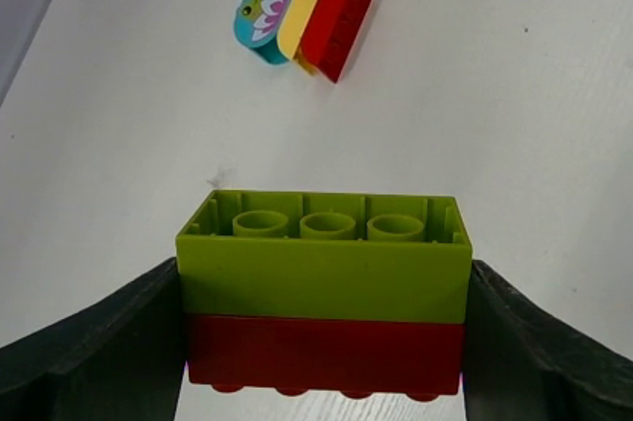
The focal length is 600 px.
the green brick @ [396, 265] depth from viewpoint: 12.5 cm
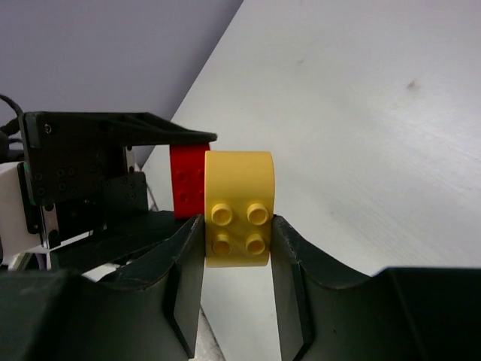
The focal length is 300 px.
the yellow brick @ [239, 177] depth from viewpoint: 13.5 cm
